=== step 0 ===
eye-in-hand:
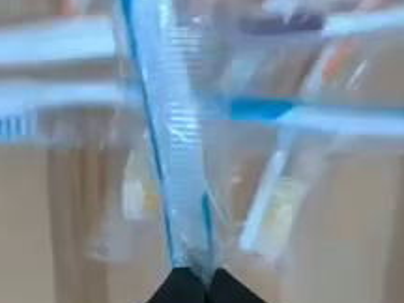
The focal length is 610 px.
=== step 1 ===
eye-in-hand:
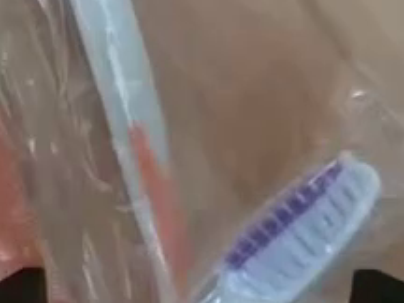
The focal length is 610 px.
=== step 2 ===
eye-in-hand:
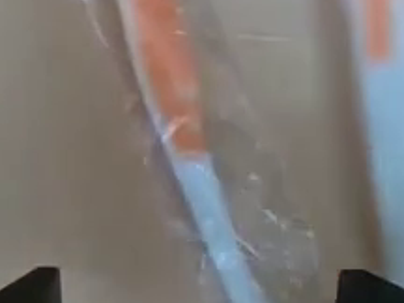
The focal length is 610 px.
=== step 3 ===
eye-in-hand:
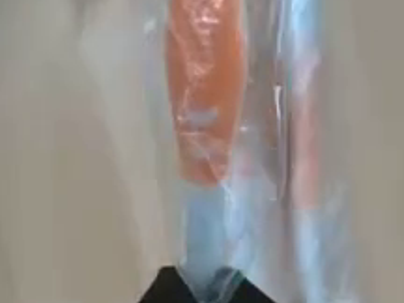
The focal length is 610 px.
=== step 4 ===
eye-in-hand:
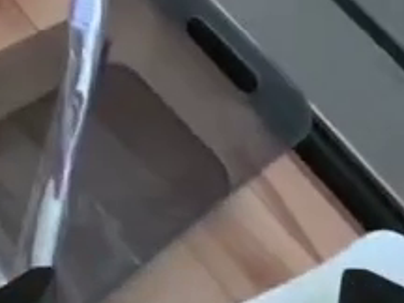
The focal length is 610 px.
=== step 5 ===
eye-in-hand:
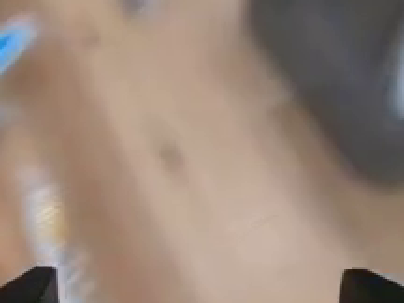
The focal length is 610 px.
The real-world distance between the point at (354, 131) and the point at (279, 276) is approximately 7 centimeters.
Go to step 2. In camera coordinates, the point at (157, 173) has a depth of 11 centimeters.
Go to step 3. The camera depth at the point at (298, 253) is 23 centimeters.
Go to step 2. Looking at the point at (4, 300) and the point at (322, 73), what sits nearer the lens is the point at (4, 300).
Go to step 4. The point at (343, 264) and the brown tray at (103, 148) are 15 centimeters apart.
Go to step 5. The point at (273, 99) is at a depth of 30 centimeters.
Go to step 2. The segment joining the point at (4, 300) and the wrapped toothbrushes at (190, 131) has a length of 4 centimeters.
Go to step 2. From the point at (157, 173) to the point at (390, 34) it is 5 centimeters.
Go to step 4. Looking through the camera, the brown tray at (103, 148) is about 36 centimeters away.
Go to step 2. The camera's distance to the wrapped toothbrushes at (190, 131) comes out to 11 centimeters.
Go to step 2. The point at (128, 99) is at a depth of 11 centimeters.
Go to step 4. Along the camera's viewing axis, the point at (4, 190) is 32 centimeters out.
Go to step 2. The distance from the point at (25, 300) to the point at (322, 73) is 6 centimeters.
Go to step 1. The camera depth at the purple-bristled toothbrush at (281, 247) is 11 centimeters.
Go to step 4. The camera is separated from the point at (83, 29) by 33 centimeters.
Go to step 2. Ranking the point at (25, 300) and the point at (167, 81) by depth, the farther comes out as the point at (167, 81).
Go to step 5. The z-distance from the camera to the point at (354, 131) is 28 centimeters.
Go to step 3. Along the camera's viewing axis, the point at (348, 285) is 24 centimeters out.
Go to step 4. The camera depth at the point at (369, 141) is 177 centimeters.
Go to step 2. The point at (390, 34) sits 11 centimeters from the camera.
